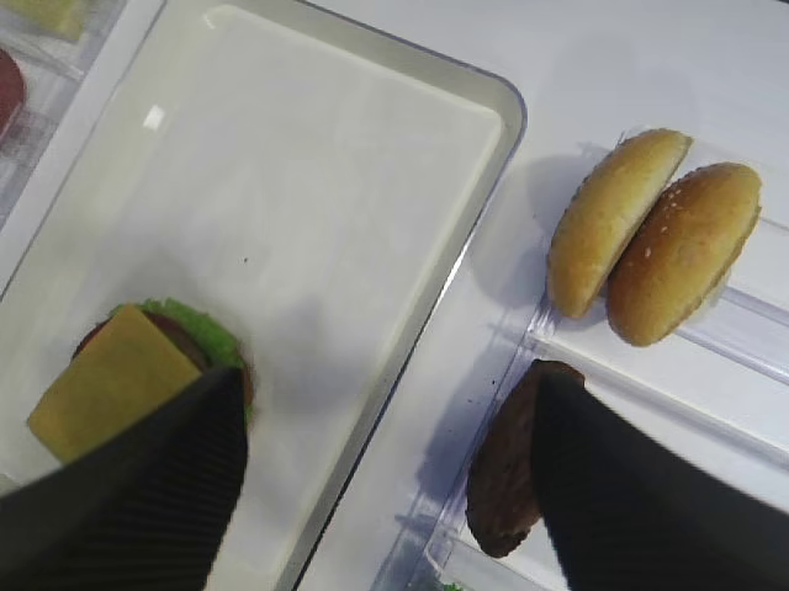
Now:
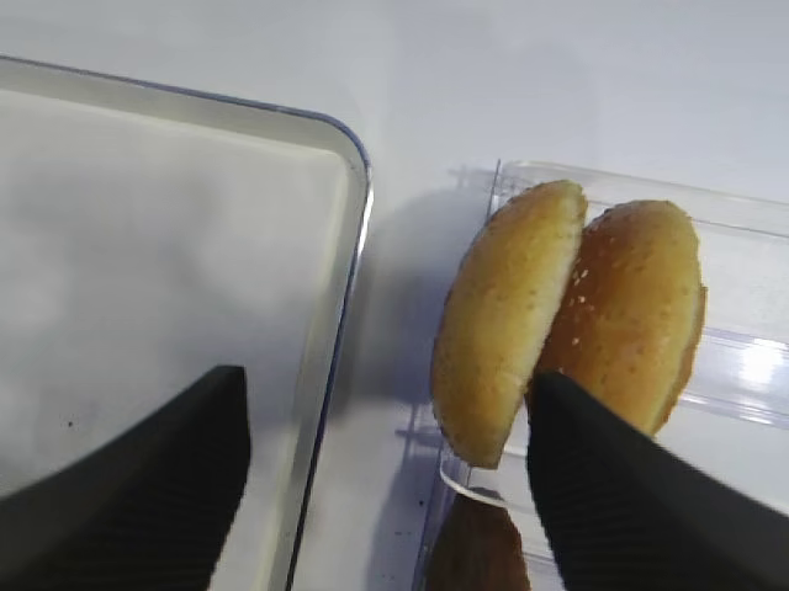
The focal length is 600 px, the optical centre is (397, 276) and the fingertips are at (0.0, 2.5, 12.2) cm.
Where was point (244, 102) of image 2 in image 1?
[448, 57]
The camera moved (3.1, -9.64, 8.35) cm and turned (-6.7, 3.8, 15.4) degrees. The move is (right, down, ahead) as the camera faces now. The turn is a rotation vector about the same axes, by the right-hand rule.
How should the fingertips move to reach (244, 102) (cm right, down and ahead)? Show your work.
In image 1: (448, 57)
Lens distortion: small
With the camera's turn undone = (448, 57) rotated by (6.7, -3.8, -15.4) degrees = (337, -26)
Disparity in y = -26 - 102 = -128 px
Pixels from centre = -26 - 276 = -302 px
Depth = (focal length * move down - pixels from centre * move ahead) / disparity = (600 * (-9.64) - (-302) * 8.35) / (-128) = (-5784 - (-2521.7)) / (-128) = -3262.3 / (-128) = 25.5 cm
Right of the camera = (x - centre x) * depth / focal length = (244 - 397) * 25.5 / 600 = -6.5 cm
Down from the camera = (y - centre y) * depth / focal length = (102 - 276) * 25.5 / 600 = -7.4 cm
From the fingertips = (right, down, depth) - fingertips = (-6.5, -7.4, 25.5) - (0.0, 2.5, 12.2) = (-6.5, -9.9, 13.3) cm
If I closed now, would that point be between the fingertips? no
